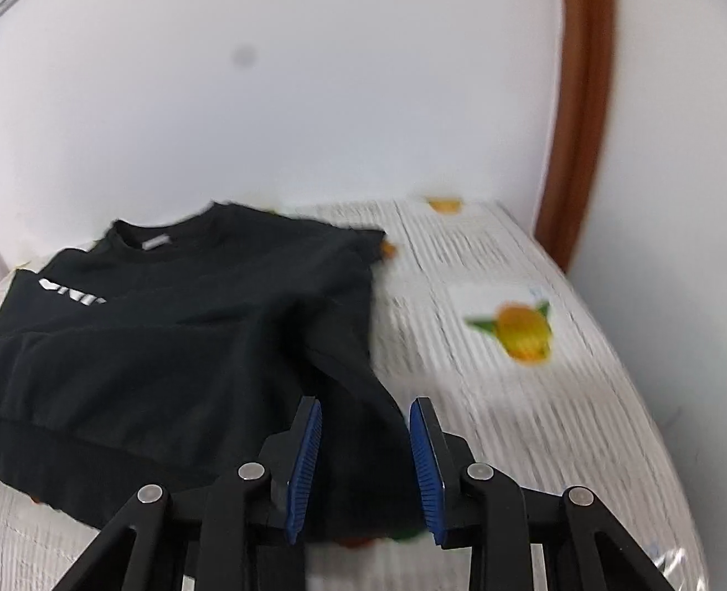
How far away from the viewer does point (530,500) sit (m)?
I'd say 0.066 metres.
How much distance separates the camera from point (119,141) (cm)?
32.6 centimetres.
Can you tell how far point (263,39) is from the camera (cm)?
I'd say 29.3 centimetres.
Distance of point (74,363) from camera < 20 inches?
yes
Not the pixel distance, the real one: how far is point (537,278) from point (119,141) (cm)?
About 52.7 centimetres, straight-line.
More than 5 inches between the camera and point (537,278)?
yes
